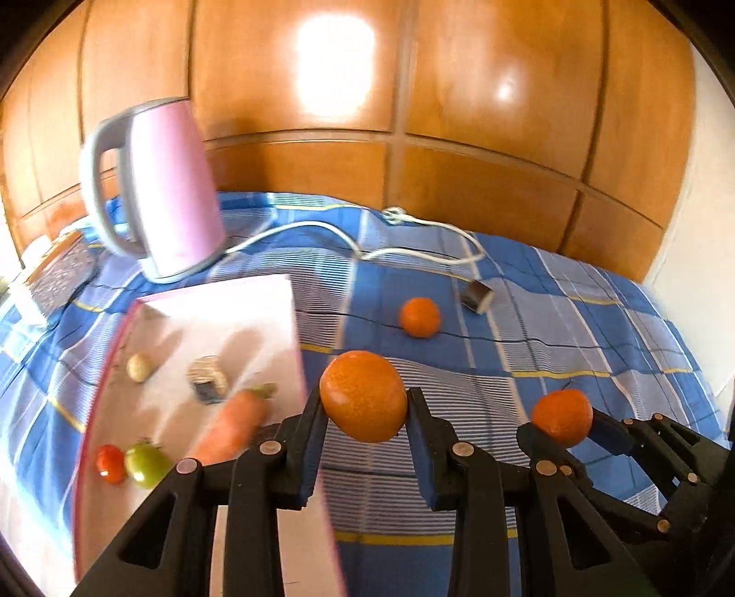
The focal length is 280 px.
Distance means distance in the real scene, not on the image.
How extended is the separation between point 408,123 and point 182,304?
16.66 inches

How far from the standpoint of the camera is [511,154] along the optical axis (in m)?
0.386

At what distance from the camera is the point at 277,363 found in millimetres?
232

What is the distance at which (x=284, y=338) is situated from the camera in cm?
25.3

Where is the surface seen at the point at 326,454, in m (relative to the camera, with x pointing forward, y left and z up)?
(0.179, 0.027, -0.093)

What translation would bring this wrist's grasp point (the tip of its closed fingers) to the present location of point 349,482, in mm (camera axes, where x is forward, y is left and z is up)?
(35, 10, -73)

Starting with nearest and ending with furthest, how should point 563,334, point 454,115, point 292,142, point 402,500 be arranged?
point 402,500 < point 563,334 < point 454,115 < point 292,142

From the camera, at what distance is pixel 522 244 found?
45.9 cm

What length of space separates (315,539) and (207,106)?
61.5cm

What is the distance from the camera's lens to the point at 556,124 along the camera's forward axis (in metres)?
0.329

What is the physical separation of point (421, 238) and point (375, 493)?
0.367 m

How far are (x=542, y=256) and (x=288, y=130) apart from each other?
0.510 meters

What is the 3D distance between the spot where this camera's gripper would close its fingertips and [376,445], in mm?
81

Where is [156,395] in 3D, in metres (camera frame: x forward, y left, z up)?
(0.192, 0.183, -0.066)

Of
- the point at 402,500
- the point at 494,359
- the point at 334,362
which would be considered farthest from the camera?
the point at 494,359

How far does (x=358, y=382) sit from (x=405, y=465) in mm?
115

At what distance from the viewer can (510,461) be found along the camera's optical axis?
0.180 m

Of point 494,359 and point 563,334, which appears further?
point 563,334

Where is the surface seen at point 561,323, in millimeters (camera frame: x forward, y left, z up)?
(317, -267, -5)

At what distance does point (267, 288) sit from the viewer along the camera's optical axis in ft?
0.904

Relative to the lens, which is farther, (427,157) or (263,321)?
(427,157)

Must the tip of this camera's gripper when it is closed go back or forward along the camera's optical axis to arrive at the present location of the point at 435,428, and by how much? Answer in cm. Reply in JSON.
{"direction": "back", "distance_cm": 4.1}

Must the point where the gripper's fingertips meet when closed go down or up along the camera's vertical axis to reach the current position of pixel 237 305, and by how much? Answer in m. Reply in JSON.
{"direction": "up", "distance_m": 0.050}

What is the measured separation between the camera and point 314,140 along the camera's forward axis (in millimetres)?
401

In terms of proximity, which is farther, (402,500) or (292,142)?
(292,142)

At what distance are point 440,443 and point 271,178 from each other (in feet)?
1.655

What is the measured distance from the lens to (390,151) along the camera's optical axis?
1.360ft
